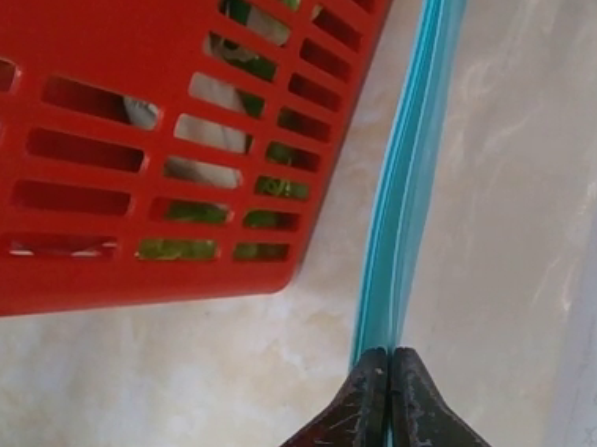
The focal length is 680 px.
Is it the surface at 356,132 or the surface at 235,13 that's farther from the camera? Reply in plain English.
It's the surface at 356,132.
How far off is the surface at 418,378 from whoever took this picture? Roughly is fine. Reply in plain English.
Its depth is about 121mm.
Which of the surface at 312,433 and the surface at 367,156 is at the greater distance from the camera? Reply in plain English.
The surface at 367,156 is deeper.
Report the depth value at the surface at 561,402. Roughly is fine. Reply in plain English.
About 251mm from the camera.
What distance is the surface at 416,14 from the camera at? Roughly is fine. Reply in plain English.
It's roughly 321mm from the lens.
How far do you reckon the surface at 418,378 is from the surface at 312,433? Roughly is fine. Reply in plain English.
The distance is about 32mm.
